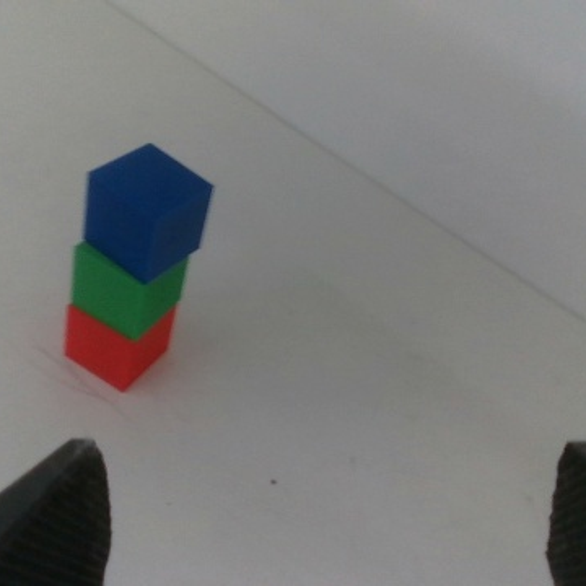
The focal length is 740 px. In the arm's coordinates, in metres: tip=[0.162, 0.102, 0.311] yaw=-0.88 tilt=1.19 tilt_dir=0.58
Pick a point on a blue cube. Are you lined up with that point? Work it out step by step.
Blue cube: at (148, 194)
Going straight down, the gripper lands: below the picture
Gap right in the picture ≈ -0.049 m
Gap up in the picture ≈ 0.265 m
Picture right, in the arm's axes = (cos(yaw), sin(yaw)) = (cos(-0.88), sin(-0.88)) = (0.637, -0.771)
Picture up, in the arm's axes = (-sin(yaw), cos(yaw)) = (0.771, 0.637)
Move = gap right × picture right + gap up × picture up = -0.049 × (0.637, -0.771) + 0.265 × (0.771, 0.637) = (0.173, 0.207) m
Target = tip + move = (0.162, 0.102) + (0.173, 0.207) = (0.335, 0.309) m
Distance to move = √(0.173² + 0.207²) = 0.270 m
Lined up (within 0.02 m)? 0.270 ≥ 0.02, so no
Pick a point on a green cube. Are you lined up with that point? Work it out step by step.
Green cube: at (126, 301)
Going straight down, the gripper lands: below the picture
Gap right in the picture ≈ -0.051 m
Gap up in the picture ≈ 0.251 m
Picture right, in the arm's axes = (cos(yaw), sin(yaw)) = (cos(-0.88), sin(-0.88)) = (0.637, -0.771)
Picture up, in the arm's axes = (-sin(yaw), cos(yaw)) = (0.771, 0.637)
Move = gap right × picture right + gap up × picture up = -0.051 × (0.637, -0.771) + 0.251 × (0.771, 0.637) = (0.161, 0.199) m
Target = tip + move = (0.162, 0.102) + (0.161, 0.199) = (0.323, 0.301) m
Distance to move = √(0.161² + 0.199²) = 0.256 m
Lined up (within 0.02 m)? 0.256 ≥ 0.02, so no
